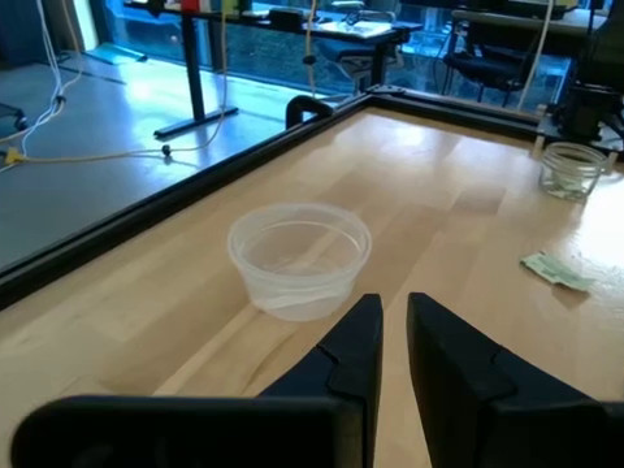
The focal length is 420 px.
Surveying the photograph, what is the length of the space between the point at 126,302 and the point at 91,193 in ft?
7.287

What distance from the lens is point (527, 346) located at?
30.2 centimetres

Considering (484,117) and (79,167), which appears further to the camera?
(79,167)

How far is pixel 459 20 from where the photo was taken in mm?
1017

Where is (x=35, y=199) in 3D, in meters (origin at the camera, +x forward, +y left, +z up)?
(2.219, 1.384, 0.172)

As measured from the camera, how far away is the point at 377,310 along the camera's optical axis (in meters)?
0.092

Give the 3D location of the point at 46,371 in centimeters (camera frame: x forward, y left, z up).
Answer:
(27.9, 16.9, -8.8)

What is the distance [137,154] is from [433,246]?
2655 mm

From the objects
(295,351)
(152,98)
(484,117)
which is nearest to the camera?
(295,351)

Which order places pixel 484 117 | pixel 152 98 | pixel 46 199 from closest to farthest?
pixel 484 117, pixel 46 199, pixel 152 98

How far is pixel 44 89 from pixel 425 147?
405.8 cm

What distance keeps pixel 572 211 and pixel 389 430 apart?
0.384 meters

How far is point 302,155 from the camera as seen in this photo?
59.0cm

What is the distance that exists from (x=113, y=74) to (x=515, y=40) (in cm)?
413.0

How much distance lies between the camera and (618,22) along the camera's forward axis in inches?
21.41

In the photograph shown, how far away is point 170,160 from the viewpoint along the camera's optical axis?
2.678 metres

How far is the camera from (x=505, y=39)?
992 mm

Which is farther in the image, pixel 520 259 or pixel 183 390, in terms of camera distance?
pixel 520 259

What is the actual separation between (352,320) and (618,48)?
677mm

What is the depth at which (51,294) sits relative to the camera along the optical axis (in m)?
0.340

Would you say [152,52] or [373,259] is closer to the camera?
[373,259]

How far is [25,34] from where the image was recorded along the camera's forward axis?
13.091ft

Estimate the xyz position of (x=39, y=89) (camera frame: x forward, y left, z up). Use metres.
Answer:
(3.703, 2.275, 1.214)
